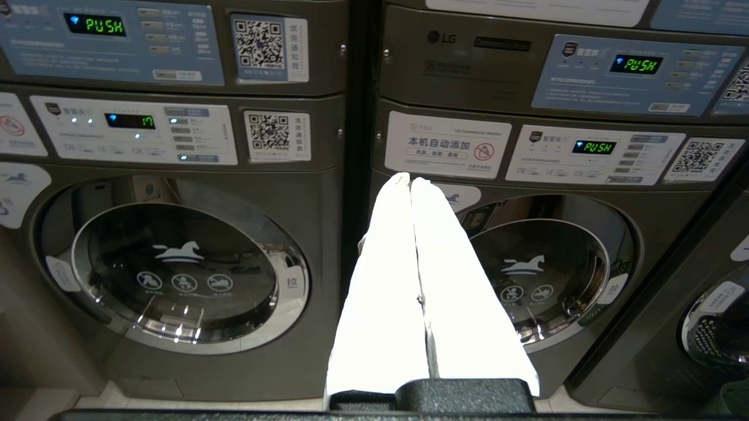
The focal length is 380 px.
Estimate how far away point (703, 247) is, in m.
0.785
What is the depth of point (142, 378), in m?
1.075
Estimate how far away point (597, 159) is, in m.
0.624
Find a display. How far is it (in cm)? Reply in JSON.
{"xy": [84, 24], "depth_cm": 47.7}
